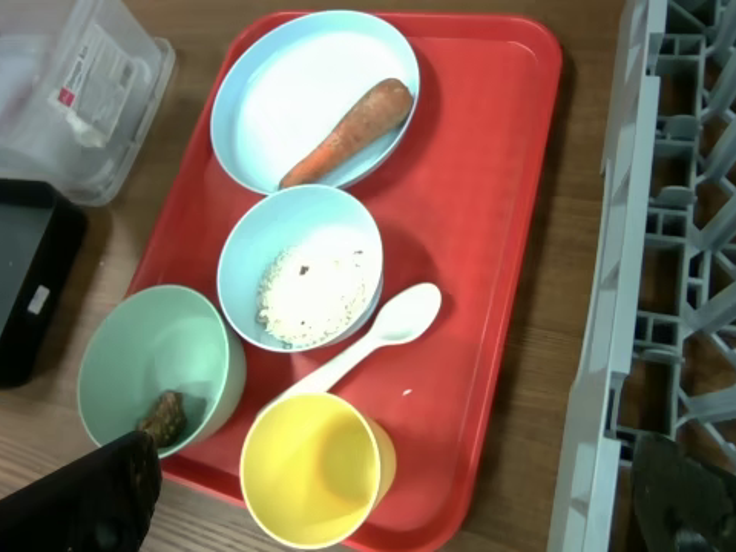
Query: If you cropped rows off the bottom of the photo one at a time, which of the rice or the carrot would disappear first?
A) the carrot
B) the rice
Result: B
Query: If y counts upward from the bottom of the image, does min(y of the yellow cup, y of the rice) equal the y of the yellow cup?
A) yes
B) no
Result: A
